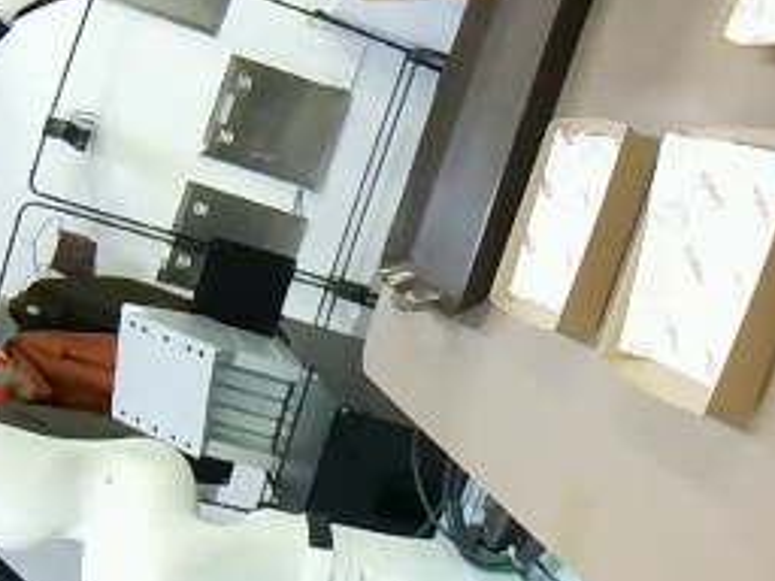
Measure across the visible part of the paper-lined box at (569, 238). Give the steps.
Actual size: about 14.7 cm
Edge pixels: (540, 324), (610, 124)
Size in the image = sqrt((610 - 540)^2 + (324 - 124)^2) = 212 px
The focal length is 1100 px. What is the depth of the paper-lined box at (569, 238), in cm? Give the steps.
Depth = focal length * actual size / size in the image = 1100 * 14.7 / 212 = 76.3 cm
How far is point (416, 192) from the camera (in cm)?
117.0
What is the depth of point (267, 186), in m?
4.191
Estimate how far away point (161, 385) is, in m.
2.076
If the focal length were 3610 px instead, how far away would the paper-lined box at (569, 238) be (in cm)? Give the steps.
Depth = focal length * actual size / size in the image = 3610 * 14.7 / 212 = 250.3 cm
